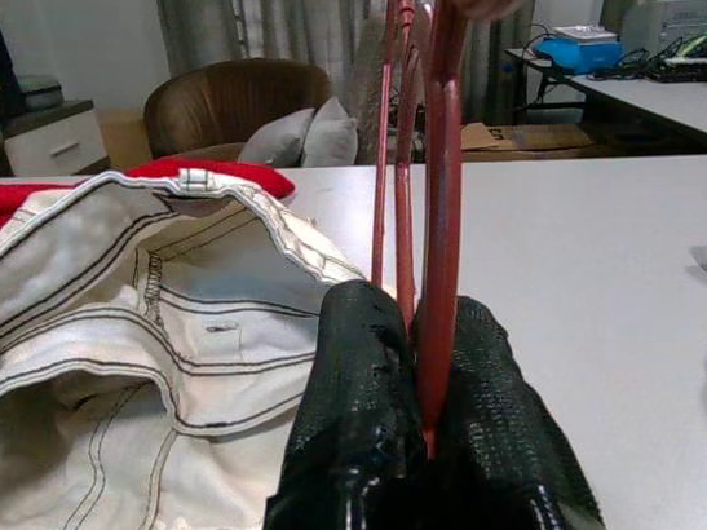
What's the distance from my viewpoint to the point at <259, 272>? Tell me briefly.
0.276 m or so.
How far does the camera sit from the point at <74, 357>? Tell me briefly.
About 0.202 m from the camera.
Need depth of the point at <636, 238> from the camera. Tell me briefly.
Estimated at 0.470 m.
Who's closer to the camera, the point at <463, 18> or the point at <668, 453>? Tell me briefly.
Going with the point at <463, 18>.
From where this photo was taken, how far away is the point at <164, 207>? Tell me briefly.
0.232 m or so.
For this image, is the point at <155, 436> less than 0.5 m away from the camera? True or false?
True.
